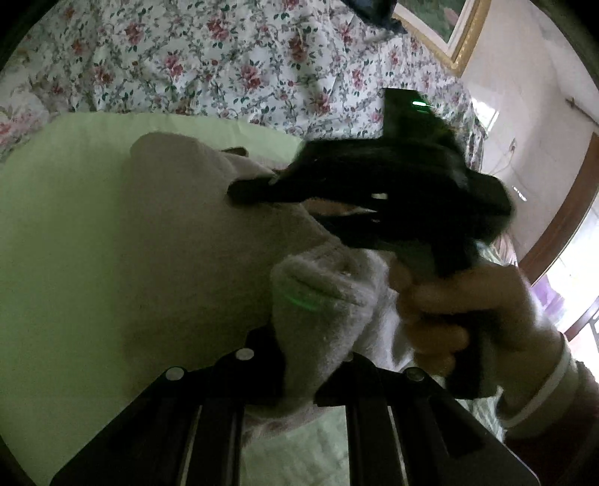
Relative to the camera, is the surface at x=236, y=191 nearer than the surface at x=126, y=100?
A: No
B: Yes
B

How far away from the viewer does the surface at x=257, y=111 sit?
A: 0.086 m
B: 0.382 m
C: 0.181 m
B

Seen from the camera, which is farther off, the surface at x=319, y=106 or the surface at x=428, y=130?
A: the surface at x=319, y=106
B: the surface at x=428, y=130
A

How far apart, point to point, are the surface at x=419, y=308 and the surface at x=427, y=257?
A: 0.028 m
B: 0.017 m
A

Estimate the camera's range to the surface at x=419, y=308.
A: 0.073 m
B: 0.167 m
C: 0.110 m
C

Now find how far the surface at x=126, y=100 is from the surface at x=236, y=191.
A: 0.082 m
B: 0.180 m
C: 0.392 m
C

